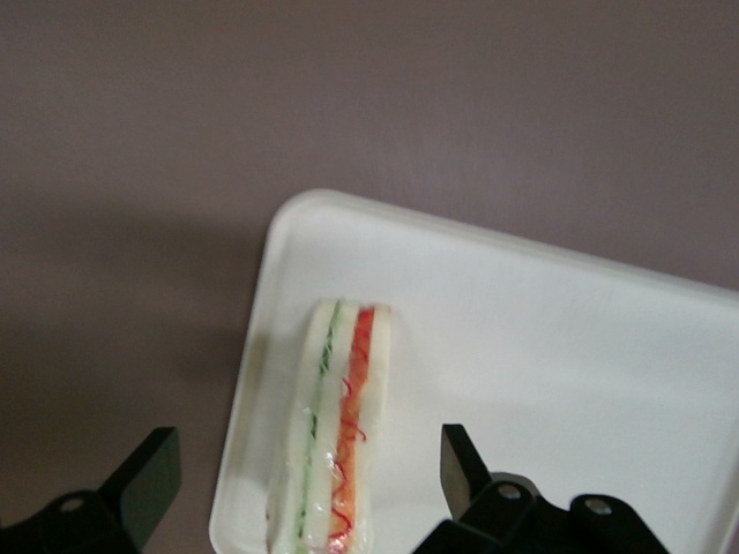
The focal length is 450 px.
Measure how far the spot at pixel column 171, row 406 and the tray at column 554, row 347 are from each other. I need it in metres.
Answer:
0.261 m.
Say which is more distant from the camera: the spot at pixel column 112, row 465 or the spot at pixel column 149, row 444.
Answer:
The spot at pixel column 112, row 465.
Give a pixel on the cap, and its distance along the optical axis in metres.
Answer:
Not in frame.
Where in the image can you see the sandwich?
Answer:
column 336, row 431
